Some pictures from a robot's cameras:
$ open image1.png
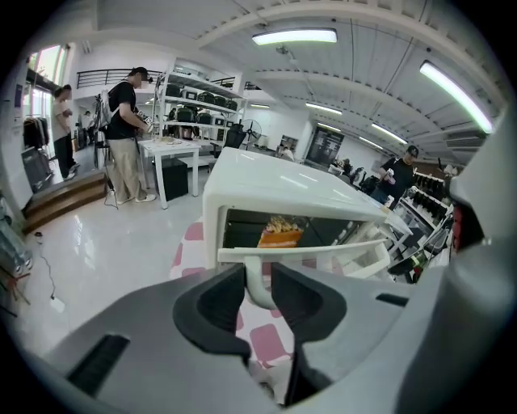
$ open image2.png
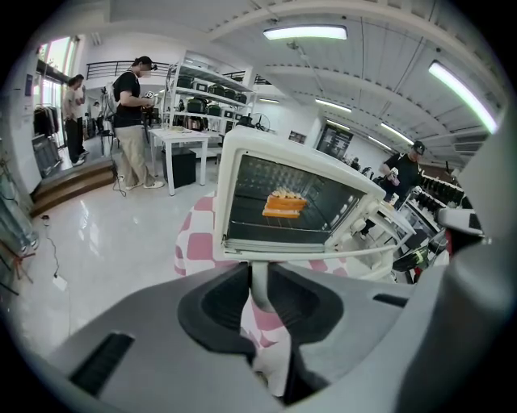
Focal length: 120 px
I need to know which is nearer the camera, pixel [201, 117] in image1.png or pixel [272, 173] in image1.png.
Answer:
pixel [272, 173] in image1.png
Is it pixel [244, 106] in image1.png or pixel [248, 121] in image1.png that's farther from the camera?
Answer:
pixel [248, 121] in image1.png
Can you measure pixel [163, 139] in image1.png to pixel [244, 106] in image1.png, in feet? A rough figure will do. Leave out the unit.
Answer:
7
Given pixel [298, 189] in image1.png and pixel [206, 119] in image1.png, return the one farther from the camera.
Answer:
pixel [206, 119] in image1.png
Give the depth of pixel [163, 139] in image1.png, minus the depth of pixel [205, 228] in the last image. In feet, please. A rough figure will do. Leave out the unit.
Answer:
3
